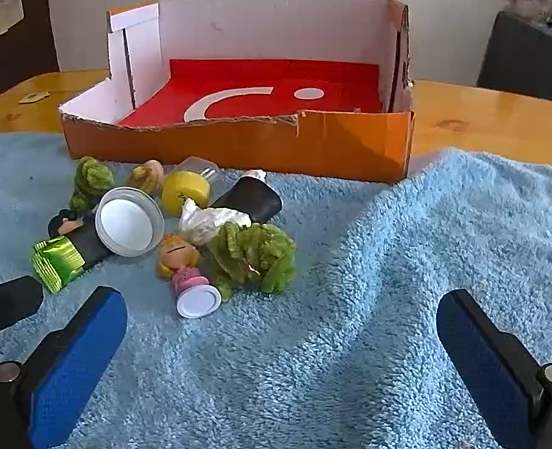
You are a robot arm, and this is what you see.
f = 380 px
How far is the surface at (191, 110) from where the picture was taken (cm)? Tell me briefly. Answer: In camera coordinates, the surface at (191, 110) has a depth of 36.0 cm.
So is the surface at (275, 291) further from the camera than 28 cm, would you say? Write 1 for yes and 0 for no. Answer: 0
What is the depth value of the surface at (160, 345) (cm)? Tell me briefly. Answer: The estimated depth of the surface at (160, 345) from the camera is 15.9 cm.
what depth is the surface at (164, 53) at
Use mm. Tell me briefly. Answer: The surface at (164, 53) sits 417 mm from the camera.
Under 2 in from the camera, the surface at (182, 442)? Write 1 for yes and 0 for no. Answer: 0
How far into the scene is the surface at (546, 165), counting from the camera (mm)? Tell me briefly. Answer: The camera sees the surface at (546, 165) at a depth of 264 mm.
